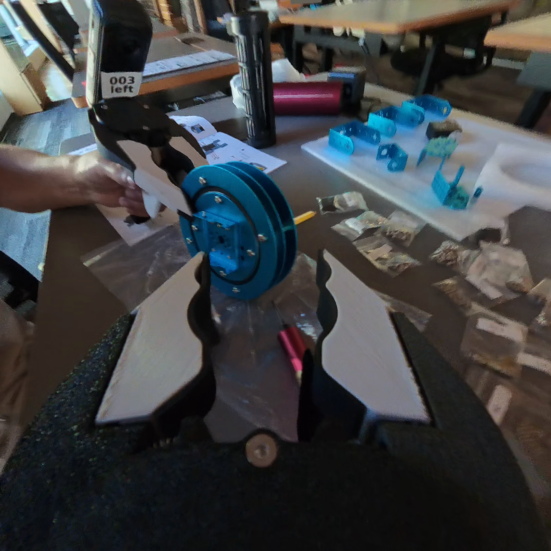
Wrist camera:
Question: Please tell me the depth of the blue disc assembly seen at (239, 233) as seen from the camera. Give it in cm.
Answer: Its depth is about 21.5 cm.

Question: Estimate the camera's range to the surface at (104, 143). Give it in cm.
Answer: Close to 23.6 cm.

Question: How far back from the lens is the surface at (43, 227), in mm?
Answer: It's 1740 mm away.

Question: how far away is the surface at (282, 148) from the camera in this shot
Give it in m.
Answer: Roughly 0.496 m.

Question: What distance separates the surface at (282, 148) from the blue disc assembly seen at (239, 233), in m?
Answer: The distance is about 0.346 m.

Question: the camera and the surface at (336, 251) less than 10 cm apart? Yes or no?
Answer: no

